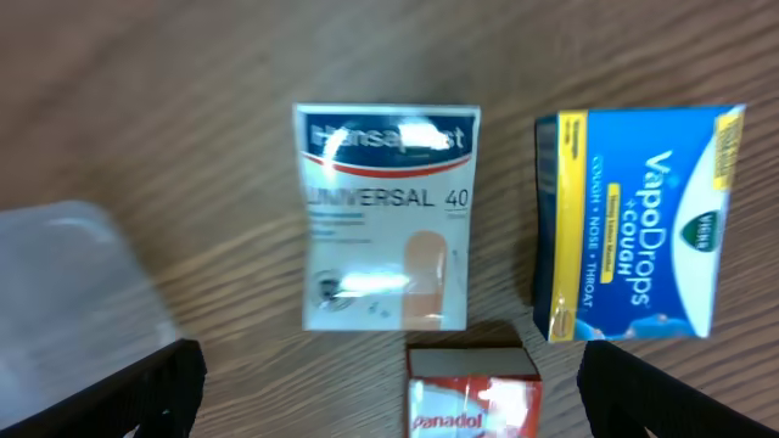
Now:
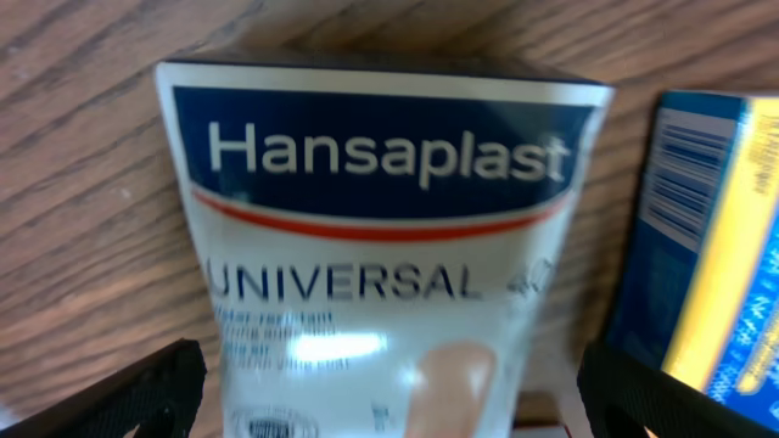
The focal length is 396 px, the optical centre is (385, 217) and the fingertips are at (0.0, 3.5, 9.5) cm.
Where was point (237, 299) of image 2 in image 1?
[320, 205]
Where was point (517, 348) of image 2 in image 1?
[459, 241]
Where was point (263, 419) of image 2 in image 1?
[327, 279]
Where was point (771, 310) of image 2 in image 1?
[604, 224]
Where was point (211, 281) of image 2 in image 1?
[309, 197]
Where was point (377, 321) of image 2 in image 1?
[384, 218]
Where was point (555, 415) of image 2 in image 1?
[517, 340]
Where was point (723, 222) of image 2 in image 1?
[562, 177]
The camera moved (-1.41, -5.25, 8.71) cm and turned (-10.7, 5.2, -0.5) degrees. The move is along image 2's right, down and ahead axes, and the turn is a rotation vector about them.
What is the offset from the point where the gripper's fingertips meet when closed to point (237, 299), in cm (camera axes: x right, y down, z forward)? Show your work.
Match in image 1: (320, 205)
Lens distortion: small
With the camera's turn undone = (320, 205) rotated by (10.7, -5.2, 0.5) degrees = (281, 128)
Parallax in y = 128 - 299 = -171 px
Pixels from centre = 128 - 217 = -89 px
Depth = (focal length * move down - pixels from centre * move ahead) / parallax = (396 * (-5.25) - (-89) * 8.71) / (-171) = (-2079 - (-775.19)) / (-171) = -1303.81 / (-171) = 7.6 cm
Right of the camera = (x - centre x) * depth / focal length = (237 - 385) * 7.6 / 396 = -2.8 cm
Down from the camera = (y - centre y) * depth / focal length = (299 - 217) * 7.6 / 396 = 1.6 cm
Offset = (right, down, depth) - fingertips = (-2.8, 1.6, 7.6) - (0.0, 3.5, 9.5) = (-2.8, -1.9, -1.9) cm
Between the fingers? no
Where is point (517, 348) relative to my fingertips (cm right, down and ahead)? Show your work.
Match in image 1: (459, 241)
Lens distortion: small
With the camera's turn undone = (459, 241) rotated by (10.7, -5.2, 0.5) degrees = (423, 167)
Parallax in y = 167 - 348 = -181 px
Pixels from centre = 167 - 217 = -50 px
Depth = (focal length * move down - pixels from centre * move ahead) / parallax = (396 * (-5.25) - (-50) * 8.71) / (-181) = (-2079 - (-435.5)) / (-181) = -1643.5 / (-181) = 9.1 cm
Right of the camera = (x - centre x) * depth / focal length = (517 - 385) * 9.1 / 396 = 3.0 cm
Down from the camera = (y - centre y) * depth / focal length = (348 - 217) * 9.1 / 396 = 3.0 cm
Offset = (right, down, depth) - fingertips = (3.0, 3.0, 9.1) - (0.0, 3.5, 9.5) = (3.0, -0.5, -0.4) cm
Between the fingers? maybe
